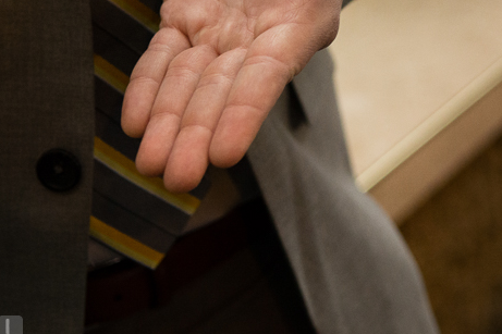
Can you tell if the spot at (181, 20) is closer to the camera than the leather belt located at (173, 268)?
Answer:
Yes.
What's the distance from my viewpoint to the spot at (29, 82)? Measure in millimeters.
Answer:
882 mm.
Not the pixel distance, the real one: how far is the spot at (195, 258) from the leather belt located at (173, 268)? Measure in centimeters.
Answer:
2.0 cm.
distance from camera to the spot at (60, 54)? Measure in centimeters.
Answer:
87.4 cm.
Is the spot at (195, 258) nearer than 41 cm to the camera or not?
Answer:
No.
